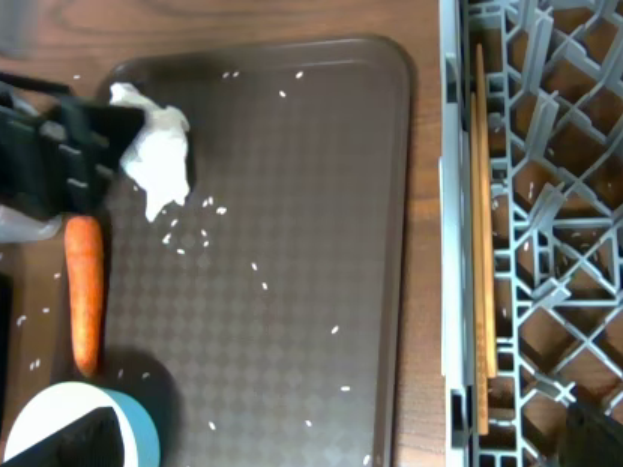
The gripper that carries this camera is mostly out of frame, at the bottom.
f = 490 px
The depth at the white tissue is forty-two centimetres.
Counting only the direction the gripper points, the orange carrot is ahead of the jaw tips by thirty-one centimetres.
